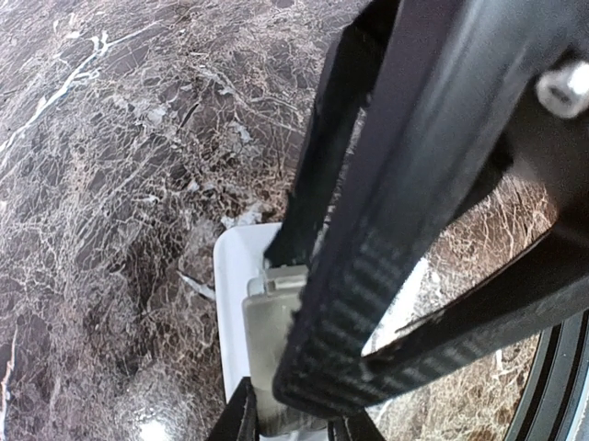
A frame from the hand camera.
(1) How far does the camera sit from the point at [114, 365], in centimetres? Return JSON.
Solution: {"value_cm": 11.3}
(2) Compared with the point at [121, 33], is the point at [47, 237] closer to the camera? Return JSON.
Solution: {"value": true}
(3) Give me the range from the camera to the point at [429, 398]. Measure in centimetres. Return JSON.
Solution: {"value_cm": 11.6}
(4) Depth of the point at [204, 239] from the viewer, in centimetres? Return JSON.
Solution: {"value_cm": 13.5}
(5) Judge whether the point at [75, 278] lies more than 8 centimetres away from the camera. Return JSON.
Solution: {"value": true}
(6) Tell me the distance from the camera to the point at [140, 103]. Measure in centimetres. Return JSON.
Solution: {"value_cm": 15.9}
